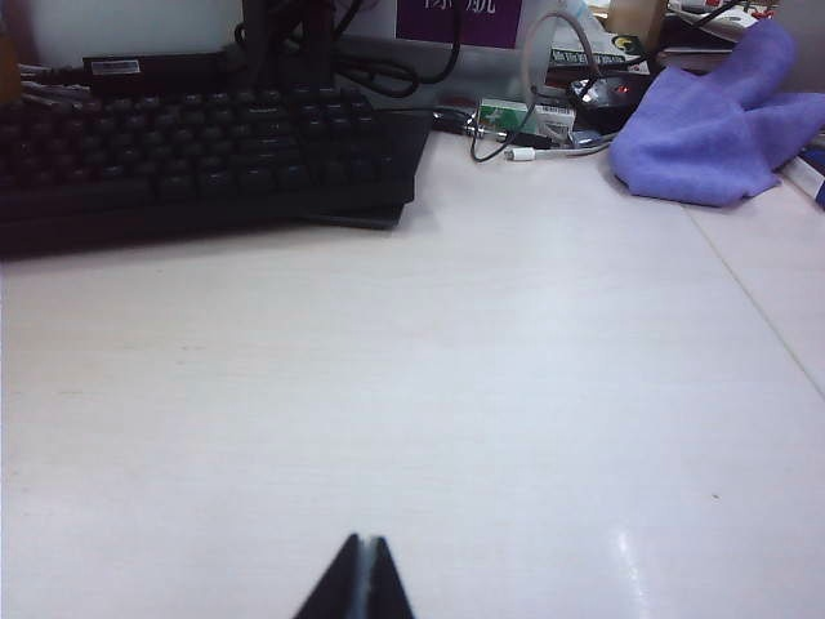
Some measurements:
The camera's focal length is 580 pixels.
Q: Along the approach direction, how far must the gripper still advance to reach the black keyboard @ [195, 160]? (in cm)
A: 31.7 cm
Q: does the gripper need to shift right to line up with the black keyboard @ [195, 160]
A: No
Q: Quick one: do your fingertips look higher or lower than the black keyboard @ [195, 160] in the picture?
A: Lower
